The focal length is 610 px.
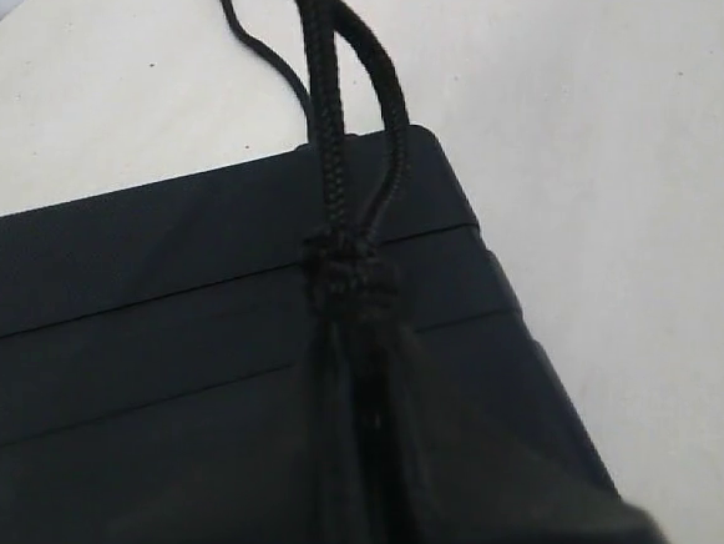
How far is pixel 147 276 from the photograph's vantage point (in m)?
0.199

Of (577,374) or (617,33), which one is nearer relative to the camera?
(577,374)

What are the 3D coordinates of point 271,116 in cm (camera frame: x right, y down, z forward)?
(-5.4, -9.2, 35.8)

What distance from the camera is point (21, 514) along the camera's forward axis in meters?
0.163

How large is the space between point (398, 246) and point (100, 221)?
0.338 feet

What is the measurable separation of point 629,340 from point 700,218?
0.082 m

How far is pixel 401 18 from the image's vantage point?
406 mm

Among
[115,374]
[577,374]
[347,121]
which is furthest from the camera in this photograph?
[347,121]

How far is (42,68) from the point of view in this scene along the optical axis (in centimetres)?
39.1

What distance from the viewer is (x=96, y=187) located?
331 mm

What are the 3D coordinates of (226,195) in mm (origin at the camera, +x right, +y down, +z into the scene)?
(-48, -27, 215)

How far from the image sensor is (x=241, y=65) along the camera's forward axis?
385 millimetres

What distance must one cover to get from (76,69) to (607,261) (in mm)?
338

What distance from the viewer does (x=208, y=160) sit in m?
0.340

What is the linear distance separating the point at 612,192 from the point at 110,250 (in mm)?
241

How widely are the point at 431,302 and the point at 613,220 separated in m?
0.157

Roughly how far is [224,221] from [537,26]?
0.928 feet

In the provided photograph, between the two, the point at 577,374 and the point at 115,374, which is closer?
the point at 115,374

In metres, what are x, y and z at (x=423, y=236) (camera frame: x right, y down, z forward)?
(0.021, -0.012, 0.208)

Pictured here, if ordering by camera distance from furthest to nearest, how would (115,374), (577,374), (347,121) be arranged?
(347,121) → (577,374) → (115,374)

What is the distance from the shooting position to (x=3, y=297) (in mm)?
198

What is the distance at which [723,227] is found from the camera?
30.0cm

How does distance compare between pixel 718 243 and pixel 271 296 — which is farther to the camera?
pixel 718 243
